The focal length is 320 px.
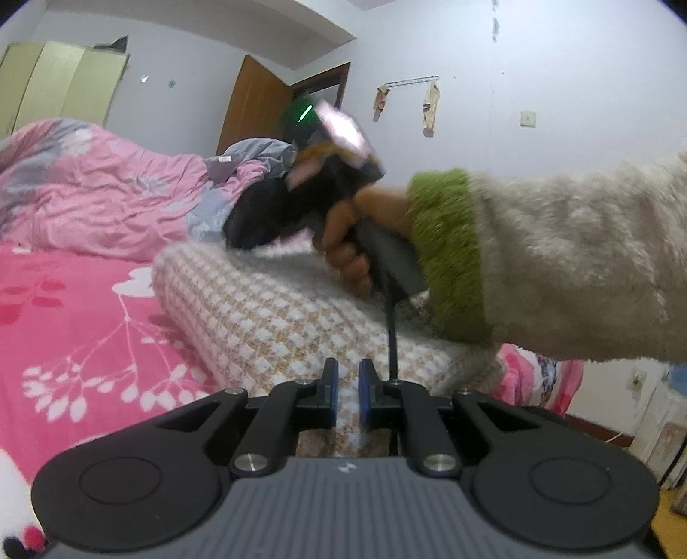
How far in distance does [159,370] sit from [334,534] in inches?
7.86

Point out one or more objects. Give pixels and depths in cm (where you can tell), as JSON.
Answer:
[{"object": "green cuff", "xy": [446, 254], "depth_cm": 18.2}, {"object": "pink floral bedsheet", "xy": [86, 344], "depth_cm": 19.3}, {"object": "beige-and-white checked knit garment", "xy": [266, 310]}]

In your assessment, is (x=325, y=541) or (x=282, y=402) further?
(x=282, y=402)

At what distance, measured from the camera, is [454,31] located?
4.822ft

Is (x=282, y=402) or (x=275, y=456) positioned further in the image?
(x=282, y=402)

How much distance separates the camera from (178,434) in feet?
0.21

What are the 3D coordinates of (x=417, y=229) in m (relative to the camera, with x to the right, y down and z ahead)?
(0.043, -0.039, 0.189)

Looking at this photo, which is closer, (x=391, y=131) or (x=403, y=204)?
(x=403, y=204)

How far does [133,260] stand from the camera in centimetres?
54.6

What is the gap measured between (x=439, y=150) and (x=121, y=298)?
1.76 m

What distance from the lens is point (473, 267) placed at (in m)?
0.18

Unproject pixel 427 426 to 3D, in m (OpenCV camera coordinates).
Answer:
(0.020, 0.033, 0.074)

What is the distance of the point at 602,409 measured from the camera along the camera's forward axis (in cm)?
102.5

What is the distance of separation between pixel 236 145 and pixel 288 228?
33.06 inches

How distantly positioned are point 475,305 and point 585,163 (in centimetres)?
149.2

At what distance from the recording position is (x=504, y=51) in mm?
1268

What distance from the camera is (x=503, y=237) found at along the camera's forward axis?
0.16 meters

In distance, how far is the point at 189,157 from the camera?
906mm
